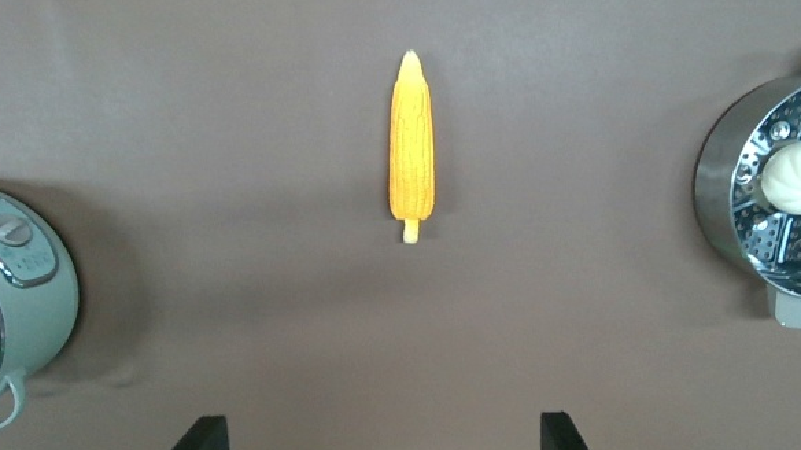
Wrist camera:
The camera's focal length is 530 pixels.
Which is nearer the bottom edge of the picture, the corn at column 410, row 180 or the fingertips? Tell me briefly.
The fingertips are nearer the bottom of the picture than the corn at column 410, row 180.

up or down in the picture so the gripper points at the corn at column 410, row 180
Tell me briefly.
In the picture, up.

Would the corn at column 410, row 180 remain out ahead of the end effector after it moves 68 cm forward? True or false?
false

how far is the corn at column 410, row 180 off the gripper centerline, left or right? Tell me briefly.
Roughly 0.3 cm to the right for the corn at column 410, row 180.

